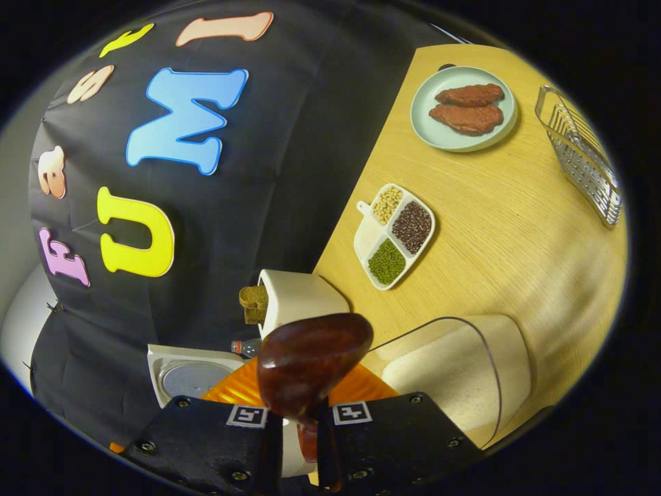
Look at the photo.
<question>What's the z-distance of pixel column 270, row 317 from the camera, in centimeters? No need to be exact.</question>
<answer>roughly 36 cm</answer>
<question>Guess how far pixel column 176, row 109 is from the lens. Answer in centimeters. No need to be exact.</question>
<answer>roughly 35 cm</answer>
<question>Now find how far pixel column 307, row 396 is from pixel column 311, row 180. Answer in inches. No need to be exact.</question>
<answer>roughly 21 in</answer>
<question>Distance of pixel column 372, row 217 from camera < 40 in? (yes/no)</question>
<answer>yes</answer>
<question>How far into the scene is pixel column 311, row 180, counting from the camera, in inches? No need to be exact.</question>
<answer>roughly 21 in</answer>
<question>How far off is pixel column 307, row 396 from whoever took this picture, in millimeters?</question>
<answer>roughly 61 mm</answer>
